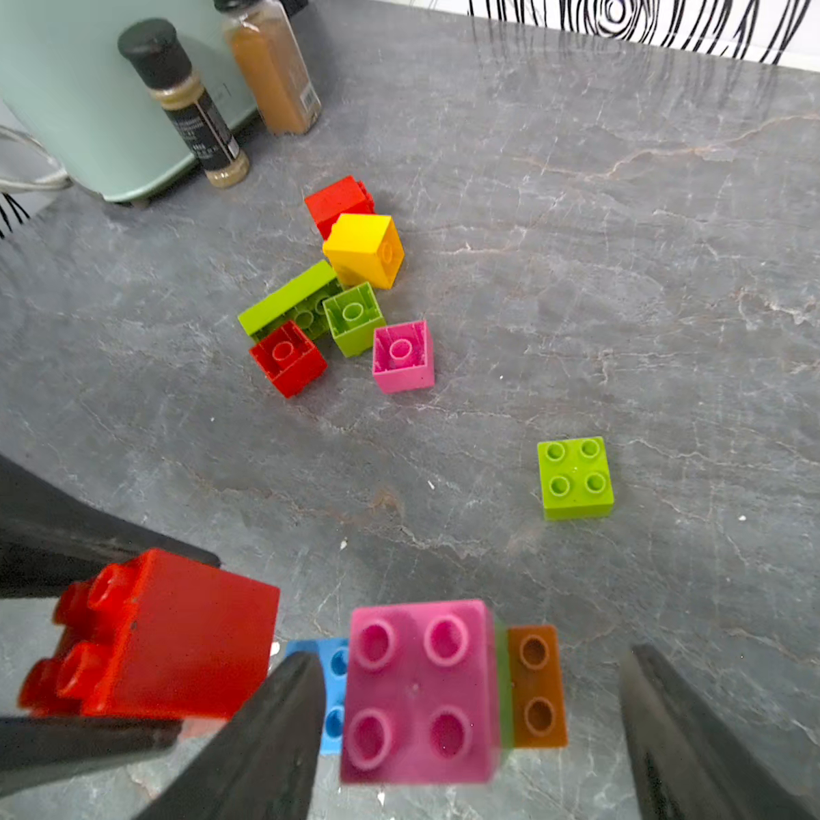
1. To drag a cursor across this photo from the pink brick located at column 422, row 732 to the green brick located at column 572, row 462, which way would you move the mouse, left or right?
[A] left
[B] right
B
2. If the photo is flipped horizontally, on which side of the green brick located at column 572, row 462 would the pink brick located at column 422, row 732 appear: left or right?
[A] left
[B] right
B
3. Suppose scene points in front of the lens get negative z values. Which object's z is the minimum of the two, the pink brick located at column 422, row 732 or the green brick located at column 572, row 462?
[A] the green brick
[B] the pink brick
A
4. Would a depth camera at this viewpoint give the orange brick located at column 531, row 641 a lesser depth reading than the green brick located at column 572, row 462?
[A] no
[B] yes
B
